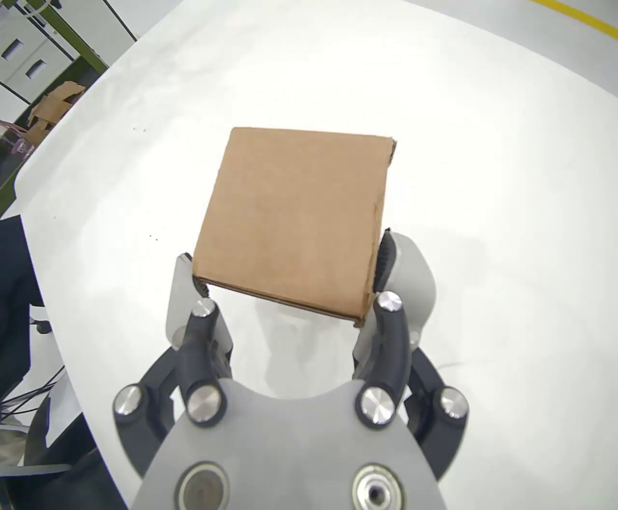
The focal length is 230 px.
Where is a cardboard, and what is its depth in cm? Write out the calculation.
Pixel: (292, 223)
Edges: (208, 205), (380, 230)
Span in the image = sqrt((380 - 208)^2 + (230 - 205)^2) = 174 px
True span ≈ 7.9 cm
Distance from the camera = focal length * true span / span in the image = 230 * 7.9 / 174 = 10.4 cm
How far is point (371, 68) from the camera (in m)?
0.242
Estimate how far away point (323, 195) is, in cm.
9.8
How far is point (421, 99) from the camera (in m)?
0.217
